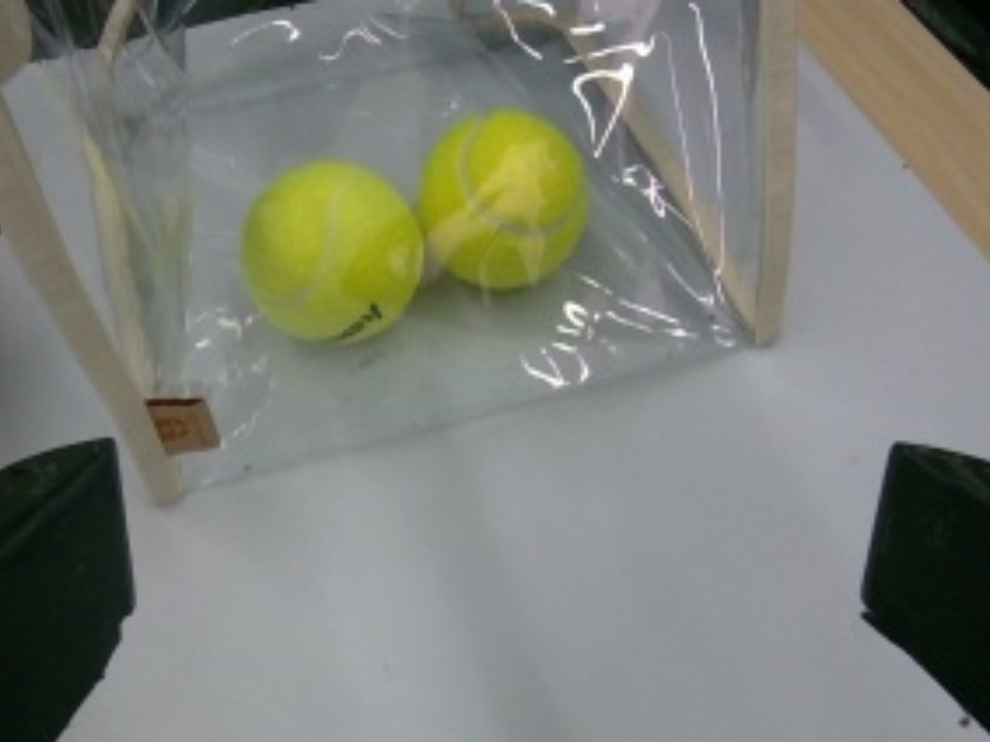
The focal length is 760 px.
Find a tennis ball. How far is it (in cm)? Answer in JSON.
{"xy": [334, 236], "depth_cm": 26.5}
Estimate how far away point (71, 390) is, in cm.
29.6
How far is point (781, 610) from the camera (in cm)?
25.7
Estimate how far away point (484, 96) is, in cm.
36.7
